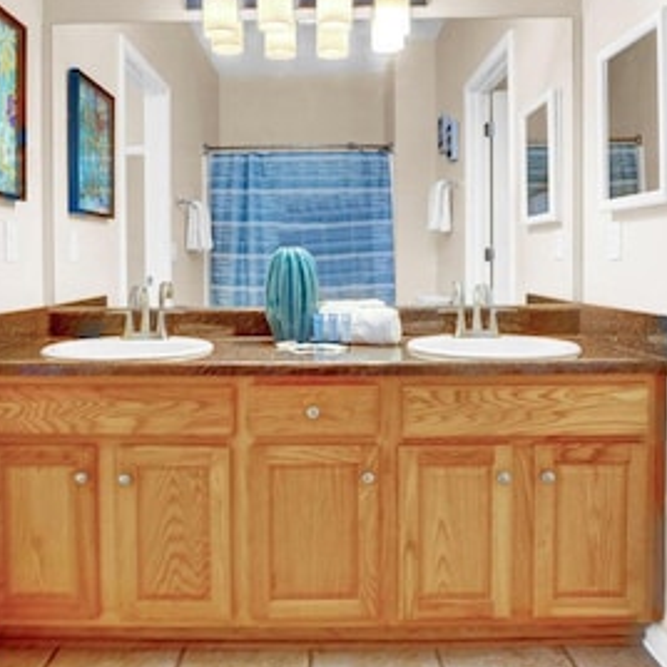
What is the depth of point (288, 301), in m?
2.432
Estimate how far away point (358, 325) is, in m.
2.389
